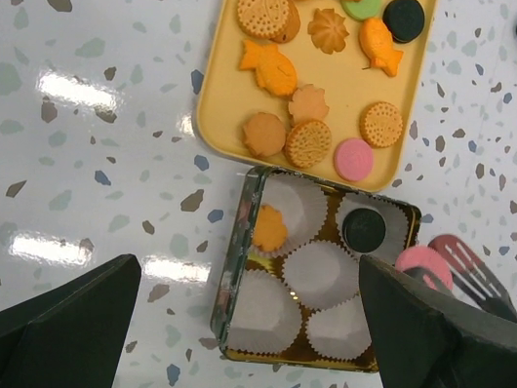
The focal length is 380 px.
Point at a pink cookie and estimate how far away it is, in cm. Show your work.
Pixel: (352, 154)
Edge pixels: (354, 138), (354, 180)
Size in the image = 180 − 138 = 42 px
Physical size ≈ 4.3 cm
Distance = focal length × physical size / size in the image = 380 × 4.3 / 42 = 38.9 cm
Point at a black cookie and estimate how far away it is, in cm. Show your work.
Pixel: (404, 15)
Edge pixels: (395, 0), (416, 37)
Size in the image = √((416 − 395)² + (37 − 0)²) = 43 px
Physical size ≈ 4.4 cm
Distance = focal length × physical size / size in the image = 380 × 4.4 / 43 = 38.9 cm
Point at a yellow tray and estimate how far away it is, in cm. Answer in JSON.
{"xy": [233, 96], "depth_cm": 35.3}
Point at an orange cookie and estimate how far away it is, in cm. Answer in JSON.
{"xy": [308, 141], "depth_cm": 36.0}
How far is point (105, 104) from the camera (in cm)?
32.0
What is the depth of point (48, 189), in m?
0.31
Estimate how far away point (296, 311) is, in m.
0.37
